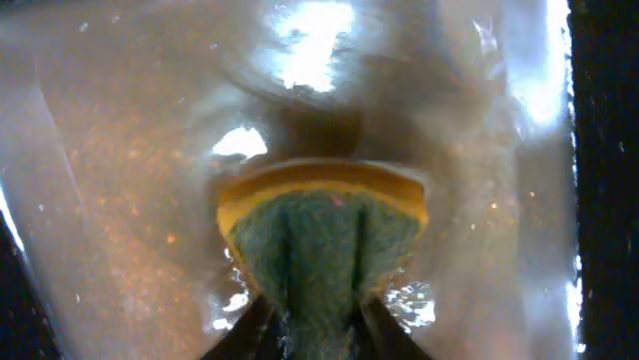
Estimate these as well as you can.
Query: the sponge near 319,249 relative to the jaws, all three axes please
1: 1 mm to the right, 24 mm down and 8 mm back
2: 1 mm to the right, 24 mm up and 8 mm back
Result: 2
